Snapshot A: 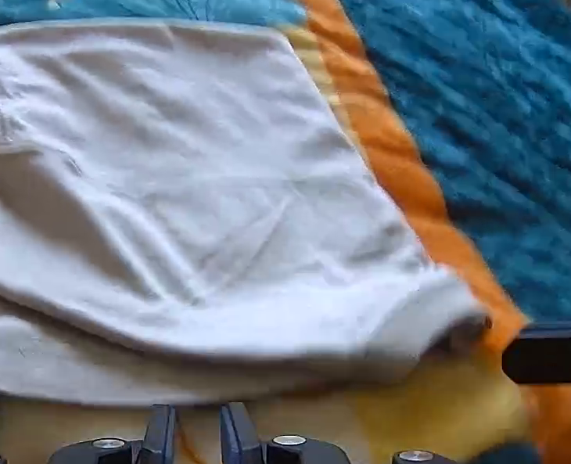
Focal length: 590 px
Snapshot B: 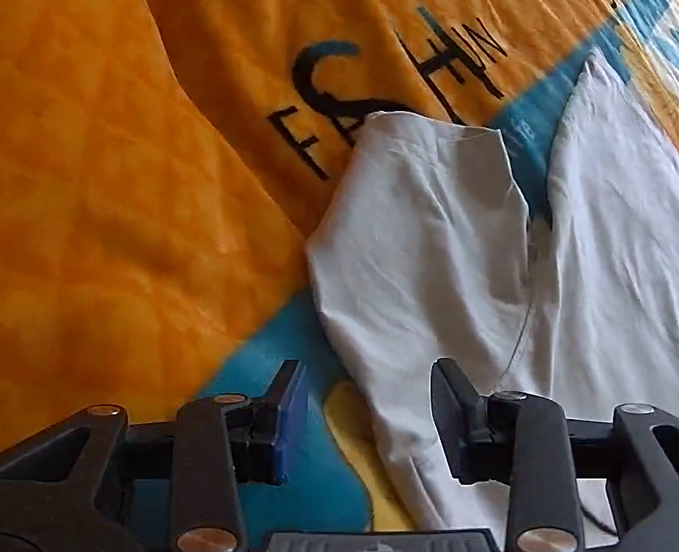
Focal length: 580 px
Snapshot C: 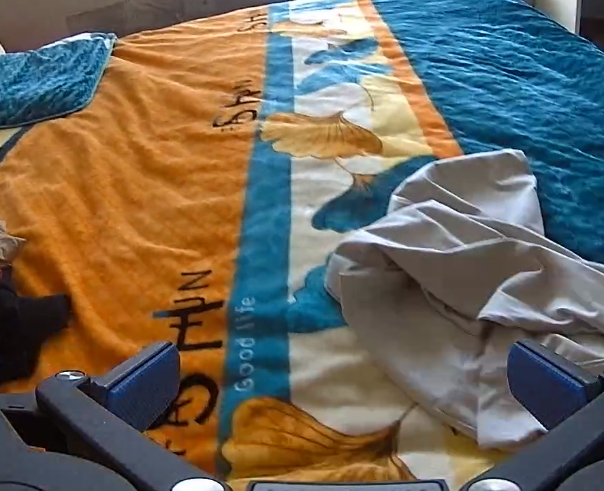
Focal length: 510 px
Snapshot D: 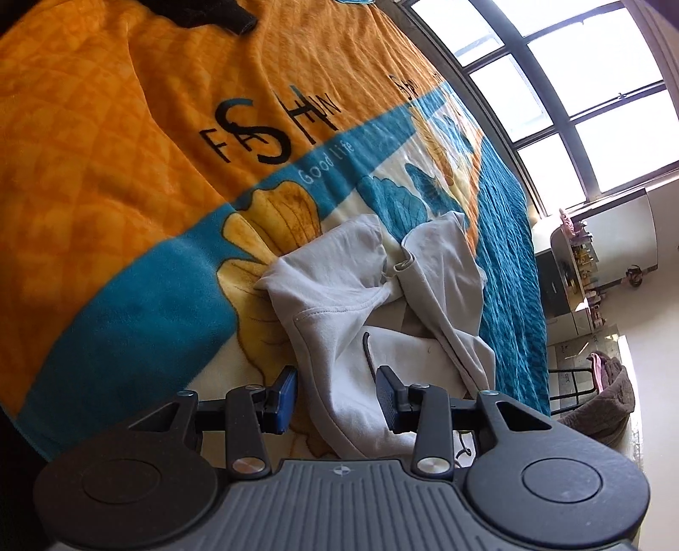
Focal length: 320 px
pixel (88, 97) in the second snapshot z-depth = 16 centimetres
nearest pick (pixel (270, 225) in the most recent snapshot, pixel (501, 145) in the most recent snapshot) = pixel (270, 225) in the most recent snapshot
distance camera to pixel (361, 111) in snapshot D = 43 centimetres
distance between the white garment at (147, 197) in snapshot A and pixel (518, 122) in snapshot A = 33 centimetres
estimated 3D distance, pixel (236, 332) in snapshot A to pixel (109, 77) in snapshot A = 19 centimetres
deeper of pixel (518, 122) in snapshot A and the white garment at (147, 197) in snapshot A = pixel (518, 122) in snapshot A
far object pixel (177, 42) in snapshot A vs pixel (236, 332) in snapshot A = pixel (177, 42) in snapshot A
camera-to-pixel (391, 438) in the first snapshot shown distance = 19 centimetres
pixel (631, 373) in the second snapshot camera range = 32 centimetres
